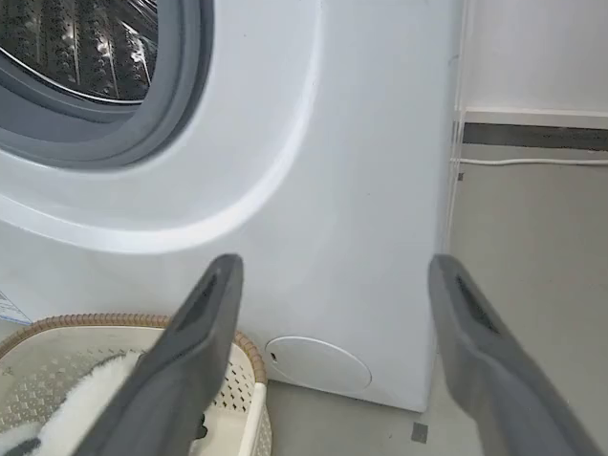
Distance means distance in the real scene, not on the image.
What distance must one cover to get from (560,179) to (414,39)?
0.619 m

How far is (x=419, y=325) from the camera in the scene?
0.382 m

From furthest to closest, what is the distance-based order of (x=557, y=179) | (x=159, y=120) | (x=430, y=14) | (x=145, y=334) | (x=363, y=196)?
(x=557, y=179) > (x=145, y=334) > (x=159, y=120) > (x=363, y=196) > (x=430, y=14)

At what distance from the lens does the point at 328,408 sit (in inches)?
21.36

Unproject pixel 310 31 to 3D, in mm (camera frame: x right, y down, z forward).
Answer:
(4, -106, 267)

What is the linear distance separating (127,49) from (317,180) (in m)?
0.337

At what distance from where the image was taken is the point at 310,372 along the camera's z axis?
1.591 ft

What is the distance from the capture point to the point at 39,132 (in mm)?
416

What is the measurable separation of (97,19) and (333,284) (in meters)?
0.397

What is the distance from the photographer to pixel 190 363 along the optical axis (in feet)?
0.272

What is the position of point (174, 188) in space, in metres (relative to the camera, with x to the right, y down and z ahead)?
(-0.103, -0.031, 0.385)

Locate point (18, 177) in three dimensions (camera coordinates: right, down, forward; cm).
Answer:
(-25.8, -4.5, 44.1)

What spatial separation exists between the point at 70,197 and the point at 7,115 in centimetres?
8.7

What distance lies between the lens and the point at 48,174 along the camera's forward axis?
42.4cm

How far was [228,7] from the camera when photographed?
28.0 centimetres

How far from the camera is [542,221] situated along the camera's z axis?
694 millimetres

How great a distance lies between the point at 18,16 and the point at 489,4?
0.598 meters

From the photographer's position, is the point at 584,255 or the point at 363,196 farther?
the point at 584,255

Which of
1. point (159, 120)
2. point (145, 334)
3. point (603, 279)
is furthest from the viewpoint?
point (603, 279)

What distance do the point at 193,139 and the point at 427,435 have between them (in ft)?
1.315

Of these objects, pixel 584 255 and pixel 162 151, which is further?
pixel 584 255

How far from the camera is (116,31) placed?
540 mm

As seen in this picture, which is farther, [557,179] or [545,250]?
[557,179]
